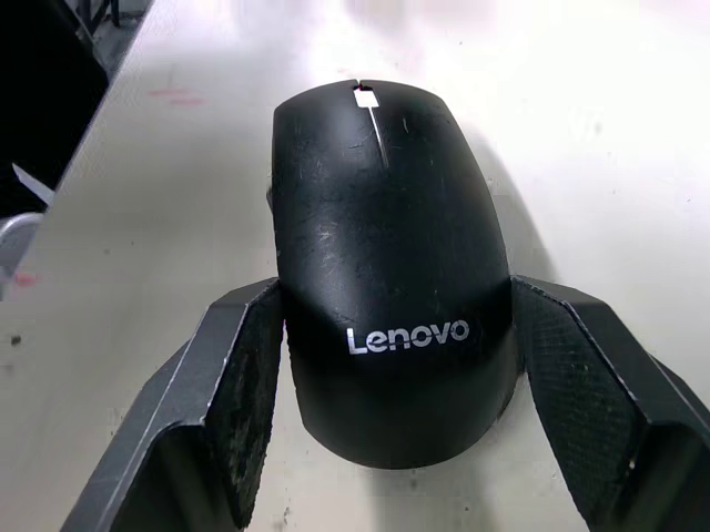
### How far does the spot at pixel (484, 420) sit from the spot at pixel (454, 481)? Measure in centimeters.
Approx. 1.9 cm

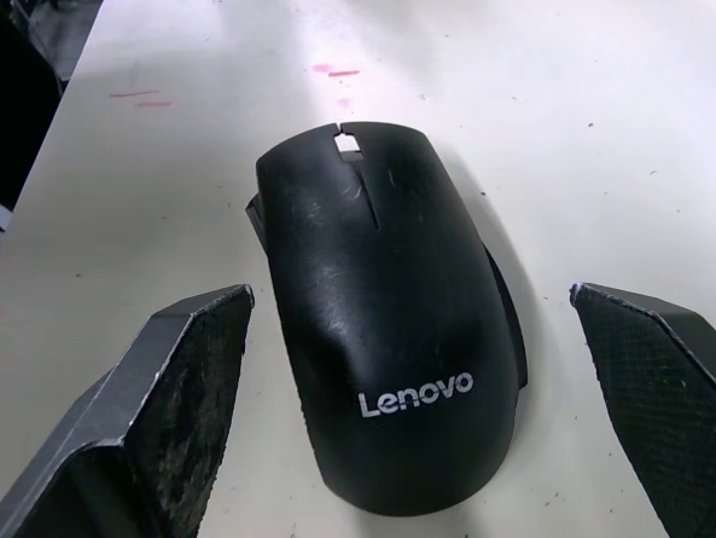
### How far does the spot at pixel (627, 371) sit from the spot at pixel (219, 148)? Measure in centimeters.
Approx. 16.0 cm

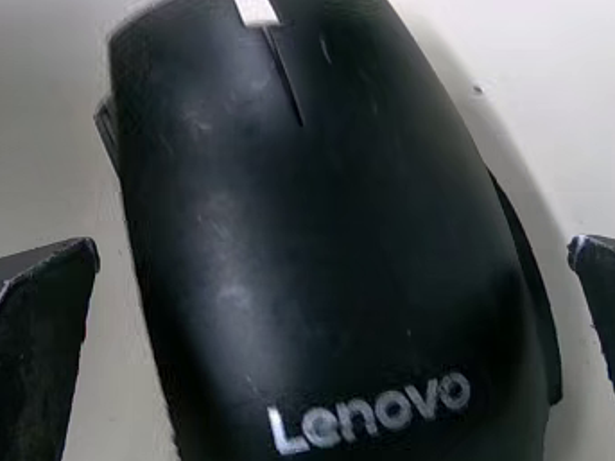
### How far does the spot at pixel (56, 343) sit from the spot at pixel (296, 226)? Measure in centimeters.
Approx. 3.6 cm

